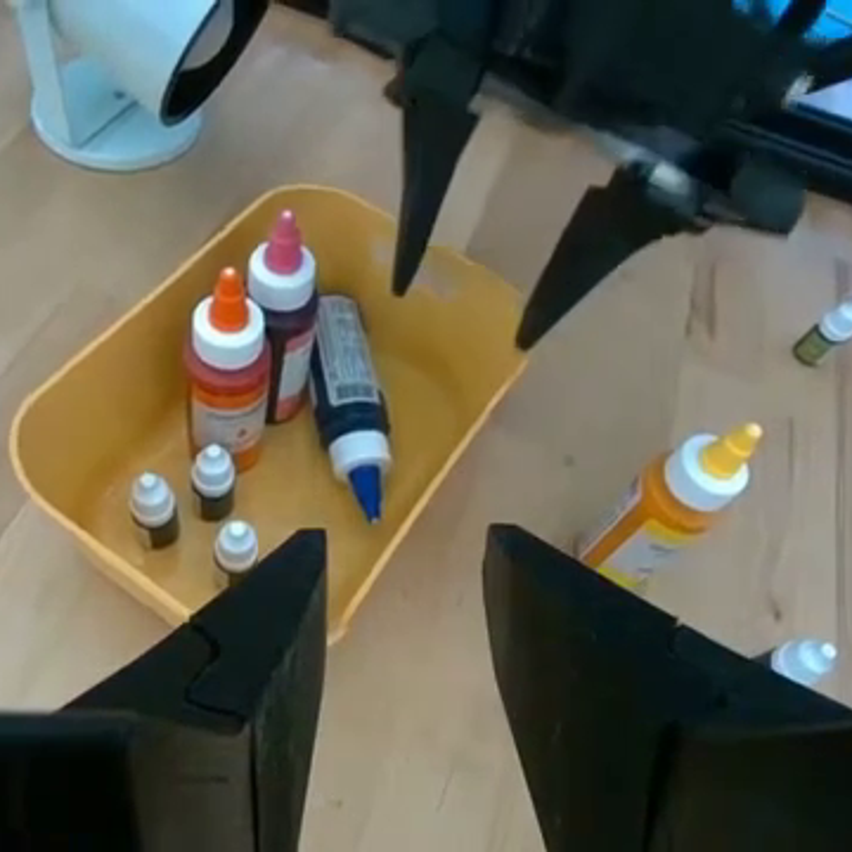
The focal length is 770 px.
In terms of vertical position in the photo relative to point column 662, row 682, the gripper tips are further up.
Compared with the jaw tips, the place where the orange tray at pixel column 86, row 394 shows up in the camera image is higher.
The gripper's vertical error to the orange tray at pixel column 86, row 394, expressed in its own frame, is 3.1 cm down.
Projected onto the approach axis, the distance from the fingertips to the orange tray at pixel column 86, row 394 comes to 18.4 cm.
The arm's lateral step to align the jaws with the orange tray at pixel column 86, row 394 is 10.8 cm to the left.
